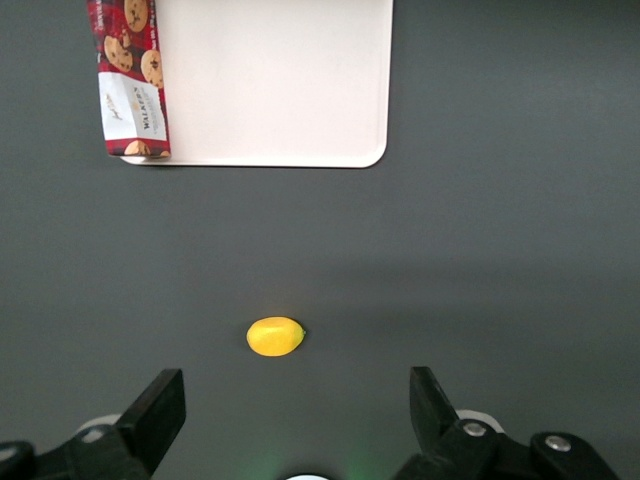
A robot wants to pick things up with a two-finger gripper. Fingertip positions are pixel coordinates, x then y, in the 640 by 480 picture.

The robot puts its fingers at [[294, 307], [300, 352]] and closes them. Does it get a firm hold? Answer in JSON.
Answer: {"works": true}

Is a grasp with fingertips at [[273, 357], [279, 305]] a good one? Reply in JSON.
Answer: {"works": true}

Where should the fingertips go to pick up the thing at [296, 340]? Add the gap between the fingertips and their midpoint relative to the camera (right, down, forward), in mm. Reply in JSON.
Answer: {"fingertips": [[248, 320], [304, 340]], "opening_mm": 90, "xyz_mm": [-70, 130, 591]}

